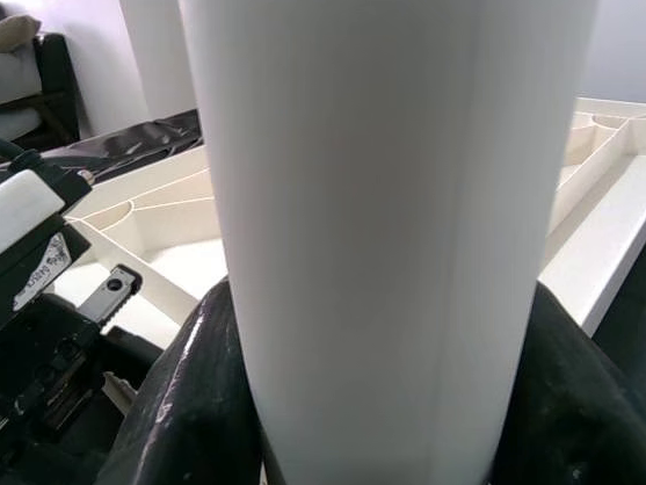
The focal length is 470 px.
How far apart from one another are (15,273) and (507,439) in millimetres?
115

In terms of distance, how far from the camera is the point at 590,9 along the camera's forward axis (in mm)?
47

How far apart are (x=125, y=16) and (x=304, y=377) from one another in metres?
0.990

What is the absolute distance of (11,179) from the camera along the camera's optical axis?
4.50 inches

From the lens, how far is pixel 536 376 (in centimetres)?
5.8

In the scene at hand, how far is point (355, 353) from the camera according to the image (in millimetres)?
52

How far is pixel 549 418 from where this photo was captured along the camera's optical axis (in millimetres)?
56

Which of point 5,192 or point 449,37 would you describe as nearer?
point 449,37

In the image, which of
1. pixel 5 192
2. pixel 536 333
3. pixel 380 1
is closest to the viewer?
pixel 380 1

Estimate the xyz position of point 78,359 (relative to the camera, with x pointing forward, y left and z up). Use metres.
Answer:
(0.162, 0.086, -0.041)

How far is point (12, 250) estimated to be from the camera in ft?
0.369

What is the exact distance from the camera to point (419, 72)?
0.044 meters

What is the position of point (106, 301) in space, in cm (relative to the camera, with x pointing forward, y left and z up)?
(17.4, 8.2, -2.2)

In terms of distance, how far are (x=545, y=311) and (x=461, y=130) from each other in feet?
0.109

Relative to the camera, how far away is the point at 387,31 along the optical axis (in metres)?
0.042

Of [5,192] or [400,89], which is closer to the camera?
[400,89]

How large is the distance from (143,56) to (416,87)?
989mm

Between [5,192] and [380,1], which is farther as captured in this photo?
[5,192]

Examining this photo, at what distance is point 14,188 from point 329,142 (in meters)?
0.101

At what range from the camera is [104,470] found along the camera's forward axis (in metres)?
0.054

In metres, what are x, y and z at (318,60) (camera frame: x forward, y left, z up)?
(0.044, 0.000, 0.017)

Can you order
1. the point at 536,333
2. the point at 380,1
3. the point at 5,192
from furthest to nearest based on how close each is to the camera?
the point at 5,192
the point at 536,333
the point at 380,1
